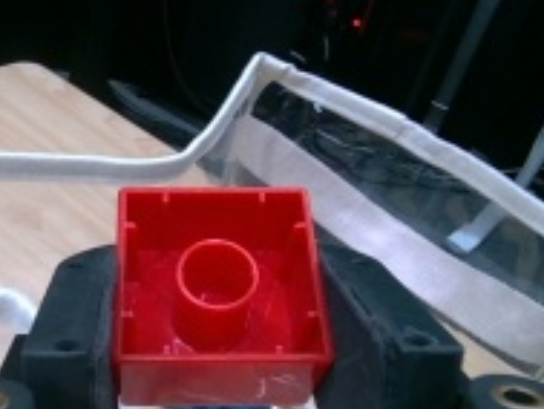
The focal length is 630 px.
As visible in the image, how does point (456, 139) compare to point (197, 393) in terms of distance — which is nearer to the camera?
point (197, 393)

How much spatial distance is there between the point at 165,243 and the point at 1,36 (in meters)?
1.662

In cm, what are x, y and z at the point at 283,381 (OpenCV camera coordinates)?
(0.2, 2.6, 9.3)

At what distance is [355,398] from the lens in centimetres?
8.3

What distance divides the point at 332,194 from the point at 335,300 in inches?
9.38

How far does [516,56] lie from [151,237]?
80.70 inches

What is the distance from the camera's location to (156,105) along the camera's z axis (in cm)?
182.2

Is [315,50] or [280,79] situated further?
[315,50]

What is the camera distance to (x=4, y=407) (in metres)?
0.062

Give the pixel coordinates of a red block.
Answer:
[223, 295]

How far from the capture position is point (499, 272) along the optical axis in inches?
11.28

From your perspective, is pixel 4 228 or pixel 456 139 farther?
pixel 456 139

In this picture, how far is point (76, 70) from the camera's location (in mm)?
1711

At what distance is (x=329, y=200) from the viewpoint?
12.95 inches

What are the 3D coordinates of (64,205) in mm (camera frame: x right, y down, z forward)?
(-174, 1, 508)

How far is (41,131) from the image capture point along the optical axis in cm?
58.9

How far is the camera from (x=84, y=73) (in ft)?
5.571

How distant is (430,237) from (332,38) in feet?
5.988
